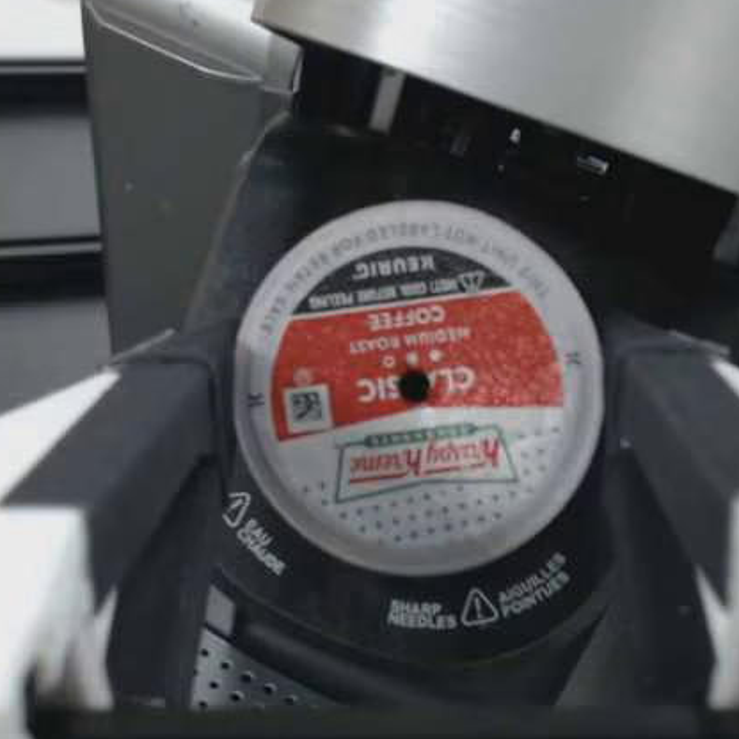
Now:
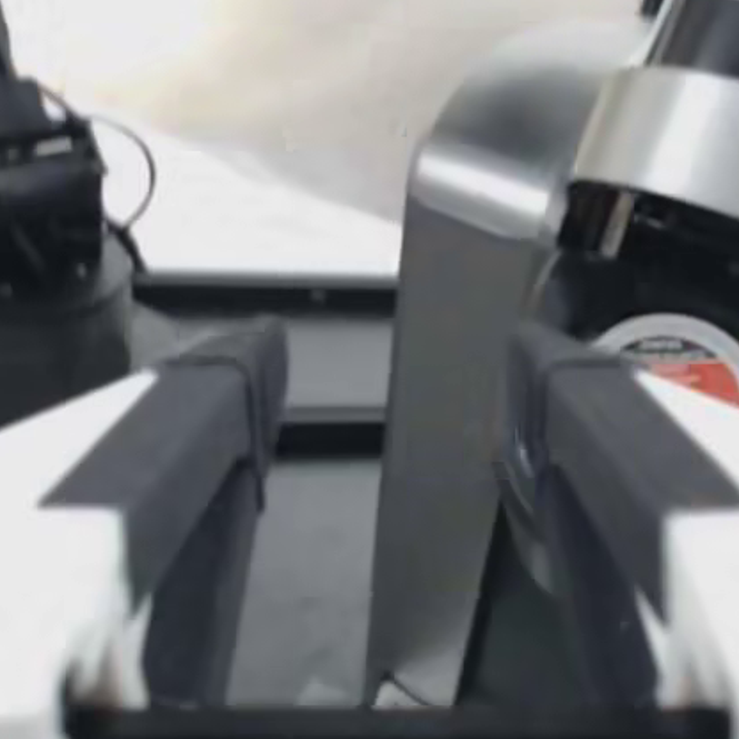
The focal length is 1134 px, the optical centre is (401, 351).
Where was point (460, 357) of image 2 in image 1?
[183, 239]
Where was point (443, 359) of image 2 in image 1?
[161, 240]
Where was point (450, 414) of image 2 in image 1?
[180, 311]
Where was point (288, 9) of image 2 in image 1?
out of view
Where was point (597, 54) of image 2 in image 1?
out of view
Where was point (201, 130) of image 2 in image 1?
out of view
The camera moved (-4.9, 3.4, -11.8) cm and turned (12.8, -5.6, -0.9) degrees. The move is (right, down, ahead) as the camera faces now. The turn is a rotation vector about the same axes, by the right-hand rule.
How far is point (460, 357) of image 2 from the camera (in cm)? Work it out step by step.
Same point in image 1: (183, 239)
Lens distortion: small
Without the rotation = (183, 239) rotated by (-12.8, 5.6, 0.9) degrees = (296, 491)
Parallax in x = 296 − 460 = -164 px
Pixels from centre = 296 − 401 = -105 px
Depth = (focal length × move right − pixels from centre × move ahead) ÷ parallax = (1134 × (-4.9) − (-105) × (-11.8)) ÷ (-164) = (-5556.6 − 1239) ÷ (-164) = -6795.6 ÷ (-164) = 41.4 cm
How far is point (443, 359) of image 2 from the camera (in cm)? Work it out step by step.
Same point in image 1: (161, 240)
Lens distortion: small
Without the rotation = (161, 240) rotated by (-12.8, 5.6, 0.9) degrees = (274, 492)
Parallax in x = 274 − 443 = -169 px
Pixels from centre = 274 − 401 = -127 px
Depth = (focal length × move right − pixels from centre × move ahead) ÷ parallax = (1134 × (-4.9) − (-127) × (-11.8)) ÷ (-169) = (-5556.6 − 1498.6) ÷ (-169) = -7055.2 ÷ (-169) = 41.7 cm
